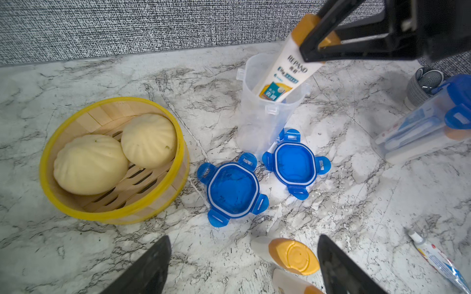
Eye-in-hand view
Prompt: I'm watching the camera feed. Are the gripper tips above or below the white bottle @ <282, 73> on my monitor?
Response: below

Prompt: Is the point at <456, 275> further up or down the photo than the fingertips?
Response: down

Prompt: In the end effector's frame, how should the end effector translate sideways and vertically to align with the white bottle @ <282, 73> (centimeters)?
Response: 4.3 to the right, then 7.7 up

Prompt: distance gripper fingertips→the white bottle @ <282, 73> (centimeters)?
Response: 15.0

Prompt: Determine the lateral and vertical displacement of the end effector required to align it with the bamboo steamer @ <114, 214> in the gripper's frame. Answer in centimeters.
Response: 13.9 to the left, then 5.3 down

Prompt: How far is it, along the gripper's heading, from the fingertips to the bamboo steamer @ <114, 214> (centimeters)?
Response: 6.9

